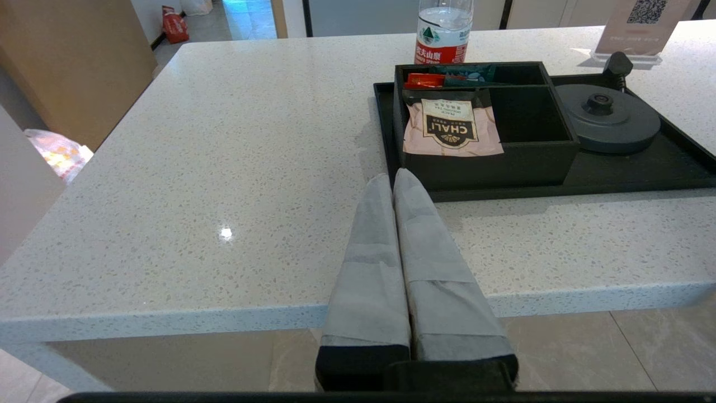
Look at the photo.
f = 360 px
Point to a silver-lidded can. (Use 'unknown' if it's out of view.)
unknown
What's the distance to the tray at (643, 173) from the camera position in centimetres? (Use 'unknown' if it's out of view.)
~39.8 cm
